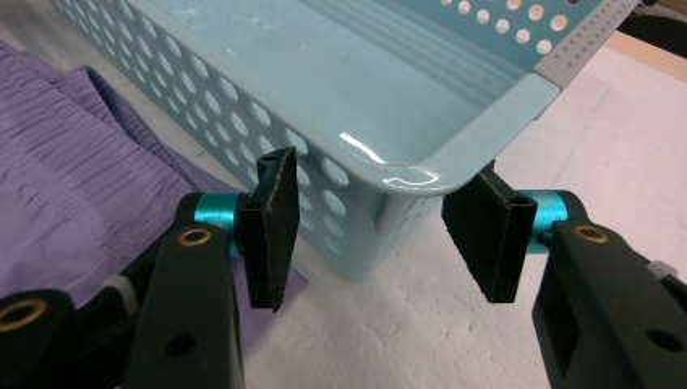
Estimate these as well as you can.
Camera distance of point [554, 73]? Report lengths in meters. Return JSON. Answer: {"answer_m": 0.109}
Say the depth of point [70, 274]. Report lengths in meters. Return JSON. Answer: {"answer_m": 0.119}
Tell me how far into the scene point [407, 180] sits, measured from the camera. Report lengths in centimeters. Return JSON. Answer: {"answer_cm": 8.0}
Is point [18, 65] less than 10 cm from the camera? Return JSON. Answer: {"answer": false}
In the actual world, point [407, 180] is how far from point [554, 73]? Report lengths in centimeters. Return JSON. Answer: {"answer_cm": 6.8}
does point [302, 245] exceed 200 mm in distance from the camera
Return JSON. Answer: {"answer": false}
